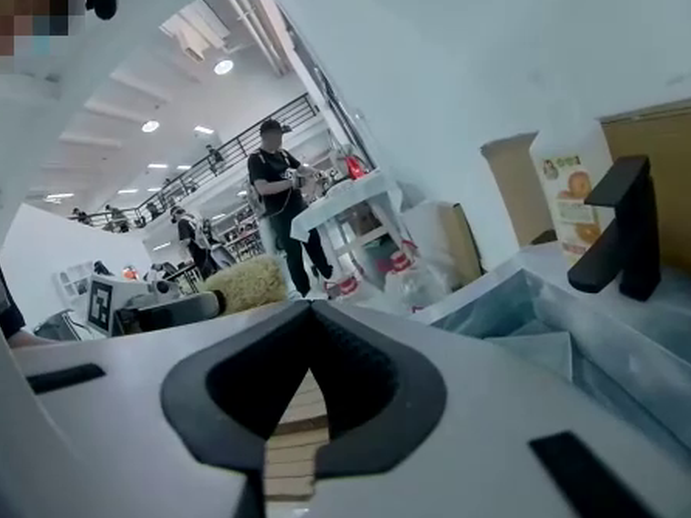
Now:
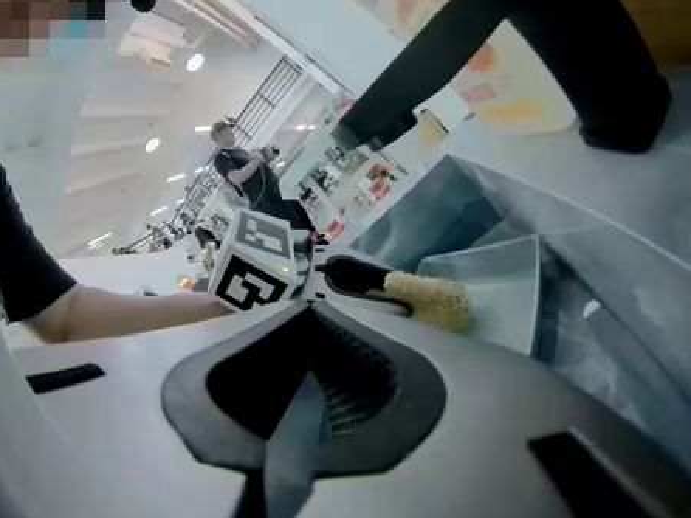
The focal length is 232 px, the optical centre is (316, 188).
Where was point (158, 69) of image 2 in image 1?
[190, 59]
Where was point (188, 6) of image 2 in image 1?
[241, 14]
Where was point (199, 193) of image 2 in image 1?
[175, 189]
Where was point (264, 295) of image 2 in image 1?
hidden
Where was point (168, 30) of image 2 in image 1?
[212, 27]
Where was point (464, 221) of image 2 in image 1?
[514, 314]
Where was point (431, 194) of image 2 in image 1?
[504, 292]
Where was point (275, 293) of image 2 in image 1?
hidden
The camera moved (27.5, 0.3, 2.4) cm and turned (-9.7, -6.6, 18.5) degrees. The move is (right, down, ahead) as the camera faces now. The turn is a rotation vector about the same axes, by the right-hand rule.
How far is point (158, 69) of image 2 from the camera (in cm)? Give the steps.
In image 1: (190, 59)
Lens distortion: too large to triangulate
Depth: about 449.0 cm
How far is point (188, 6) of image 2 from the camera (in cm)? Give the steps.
In image 1: (241, 14)
Lens distortion: too large to triangulate
Depth: about 374.5 cm
